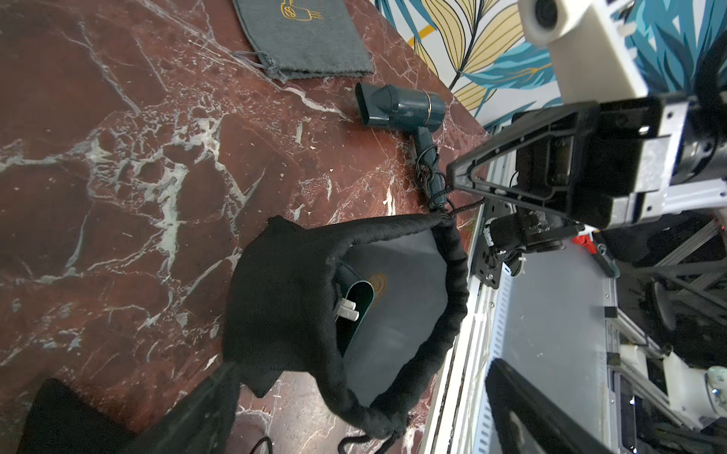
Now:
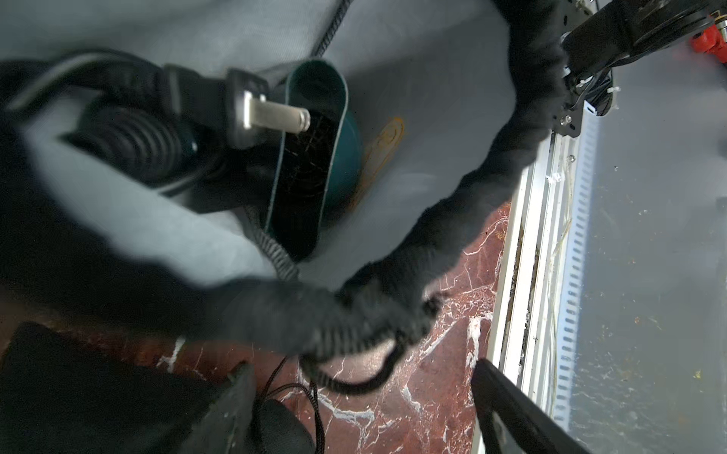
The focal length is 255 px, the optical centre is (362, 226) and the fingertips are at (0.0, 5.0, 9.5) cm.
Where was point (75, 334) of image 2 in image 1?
[82, 395]
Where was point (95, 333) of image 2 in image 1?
[98, 397]
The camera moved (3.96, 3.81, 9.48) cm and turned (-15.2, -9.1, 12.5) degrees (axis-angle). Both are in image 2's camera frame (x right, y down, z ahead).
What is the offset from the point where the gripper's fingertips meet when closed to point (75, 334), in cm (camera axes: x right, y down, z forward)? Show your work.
Match in image 1: (82, 395)
Lens distortion: small
Corrected for the turn = (82, 395) rotated by (15.2, 9.1, -12.5) degrees = (211, 334)
Parallax in x = 211 - 75 = 136 px
Pixels from centre = 211 - 362 = -151 px
Depth = (focal length * move right - pixels from centre * move ahead) / parallax = (255 * 3.96 - (-151) * 9.48) / 136 = (1009.8 - (-1431.48)) / 136 = 2441.28 / 136 = 18.0 cm
Right of the camera ≈ -20.3 cm
Down from the camera ≈ 7.1 cm
Offset = (right, down, depth) - fingertips = (-20.3, 7.1, 18.0) - (0.0, 5.0, 9.5) = (-20.3, 2.1, 8.5) cm
Would closing now pinch that exact spot? no
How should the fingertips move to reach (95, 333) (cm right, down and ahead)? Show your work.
Match in image 1: (98, 397)
Lens distortion: small
Corrected for the turn = (98, 397) rotated by (15.2, 9.1, -12.5) degrees = (222, 334)
Parallax in x = 222 - 95 = 127 px
Pixels from centre = 222 - 362 = -140 px
Depth = (focal length * move right - pixels from centre * move ahead) / parallax = (255 * 3.96 - (-140) * 9.48) / 127 = (1009.8 - (-1327.2)) / 127 = 2337 / 127 = 18.4 cm
Right of the camera ≈ -19.4 cm
Down from the camera ≈ 7.3 cm
Offset = (right, down, depth) - fingertips = (-19.4, 7.3, 18.4) - (0.0, 5.0, 9.5) = (-19.4, 2.3, 8.9) cm
Would closing now pinch that exact spot? no
